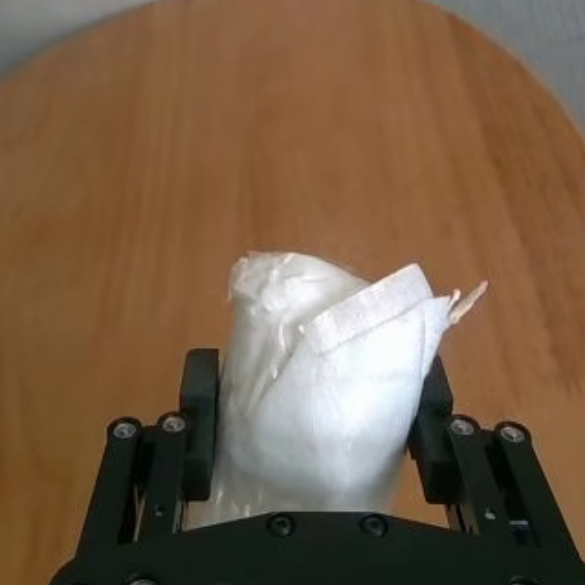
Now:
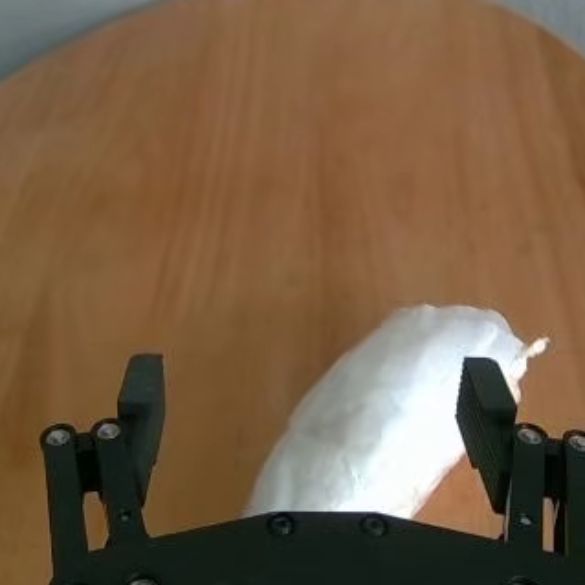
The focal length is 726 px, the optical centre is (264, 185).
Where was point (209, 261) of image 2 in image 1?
[151, 274]
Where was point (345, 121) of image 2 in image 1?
[273, 124]
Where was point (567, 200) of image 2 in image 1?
[482, 180]
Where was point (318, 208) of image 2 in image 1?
[251, 211]
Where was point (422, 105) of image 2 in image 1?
[344, 101]
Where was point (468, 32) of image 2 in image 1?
[384, 25]
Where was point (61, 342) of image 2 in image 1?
[13, 370]
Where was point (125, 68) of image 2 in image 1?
[63, 93]
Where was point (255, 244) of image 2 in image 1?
[194, 254]
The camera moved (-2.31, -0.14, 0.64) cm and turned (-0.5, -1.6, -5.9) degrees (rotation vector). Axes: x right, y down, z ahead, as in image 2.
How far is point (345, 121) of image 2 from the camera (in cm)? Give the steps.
Match in image 1: (273, 124)
Lens distortion: small
With the camera's turn undone = (273, 124) rotated by (0.5, 1.6, 5.9) degrees = (300, 120)
Parallax in x = 300 - 345 = -45 px
Pixels from centre = 300 - 264 = 36 px
Depth = (focal length * move right - pixels from centre * move ahead) / parallax = (726 * (-2.31) - 36 * 0.64) / (-45) = (-1677.06 - 23.04) / (-45) = -1700.1 / (-45) = 37.8 cm
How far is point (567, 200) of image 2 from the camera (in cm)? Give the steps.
Match in image 1: (482, 180)
Lens distortion: small
With the camera's turn undone = (482, 180) rotated by (0.5, 1.6, 5.9) degrees = (504, 197)
Parallax in x = 504 - 567 = -63 px
Pixels from centre = 504 - 264 = 240 px
Depth = (focal length * move right - pixels from centre * move ahead) / parallax = (726 * (-2.31) - 240 * 0.64) / (-63) = (-1677.06 - 153.6) / (-63) = -1830.66 / (-63) = 29.1 cm
